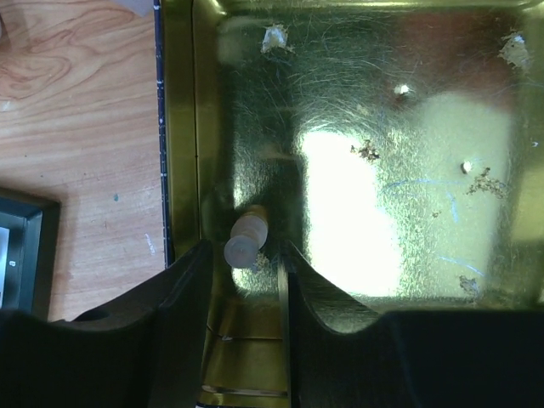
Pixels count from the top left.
am i right that point 384,167 is further from camera than point 174,295
True or false?

true

How far away does point 410,308 sit from the point where this was shot? Roughly is fine. Answer in a sentence.

The range from the camera to point 410,308 is 18 centimetres.

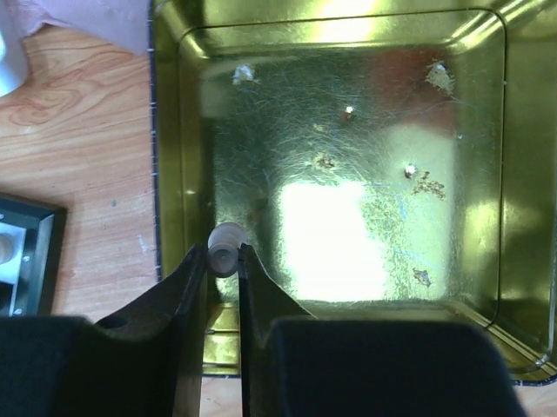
am i right that point 503,331 is further from camera than point 170,268
True or false?

true

How far away does point 84,27 sit from the point where this was shot? Roughly is fine. Answer in a sentence.

The range from the camera to point 84,27 is 17 centimetres.

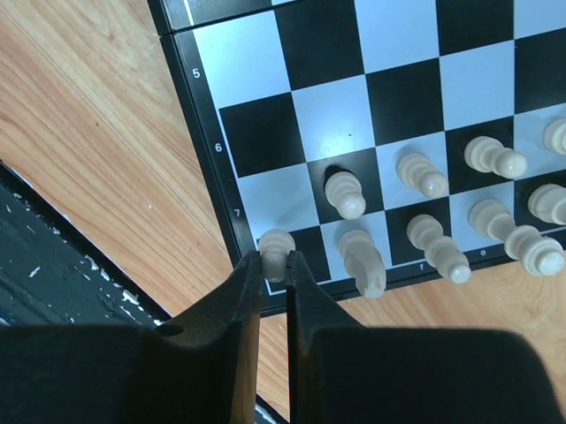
am i right that point 74,262 is further from camera than point 531,52
True or false?

true

How far away does point 64,102 sit from the point where this was shot? Roughly is fine. Answer in a sentence.

The range from the camera to point 64,102 is 17 centimetres.

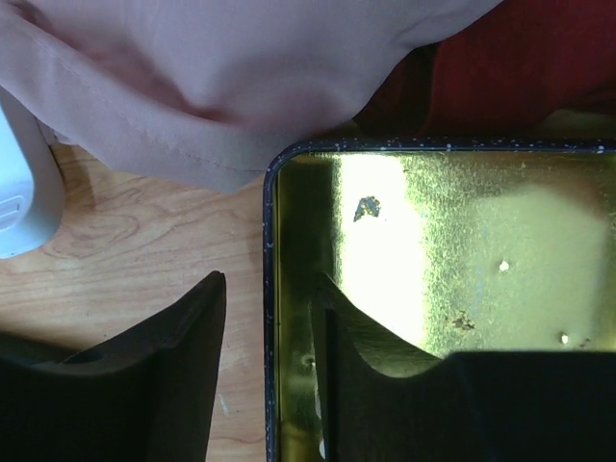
am i right that point 458,138 is further from camera than point 174,317
True or false?

true

How far away does point 243,378 sit from the point where this was shot? Roughly is fine. Answer in a sentence.

The range from the camera to point 243,378 is 19 centimetres.

